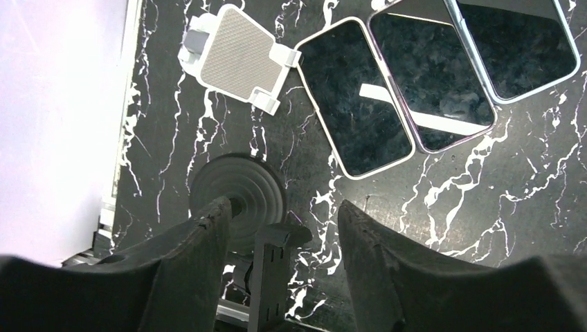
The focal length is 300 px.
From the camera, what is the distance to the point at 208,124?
336mm

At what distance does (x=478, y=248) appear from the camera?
30.9 cm

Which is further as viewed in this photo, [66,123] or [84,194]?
[84,194]

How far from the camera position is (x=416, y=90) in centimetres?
28.8

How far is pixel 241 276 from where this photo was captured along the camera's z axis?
1.160ft

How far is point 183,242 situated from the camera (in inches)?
3.46

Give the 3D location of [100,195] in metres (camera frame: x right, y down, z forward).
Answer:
(-0.243, 0.034, 0.383)

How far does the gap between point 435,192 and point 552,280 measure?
302 millimetres

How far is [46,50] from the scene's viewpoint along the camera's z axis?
0.29 metres

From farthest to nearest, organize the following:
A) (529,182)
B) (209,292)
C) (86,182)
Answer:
(86,182)
(529,182)
(209,292)

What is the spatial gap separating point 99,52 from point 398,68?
33.8 centimetres

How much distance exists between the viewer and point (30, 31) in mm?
273

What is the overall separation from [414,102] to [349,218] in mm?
214

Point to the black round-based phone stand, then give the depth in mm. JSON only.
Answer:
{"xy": [237, 200], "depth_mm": 334}

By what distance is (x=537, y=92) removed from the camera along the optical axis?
0.925 feet

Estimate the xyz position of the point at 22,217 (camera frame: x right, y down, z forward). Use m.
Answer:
(-0.277, 0.051, 0.308)

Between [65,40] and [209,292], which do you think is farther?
[65,40]

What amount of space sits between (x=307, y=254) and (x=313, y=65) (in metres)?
0.20
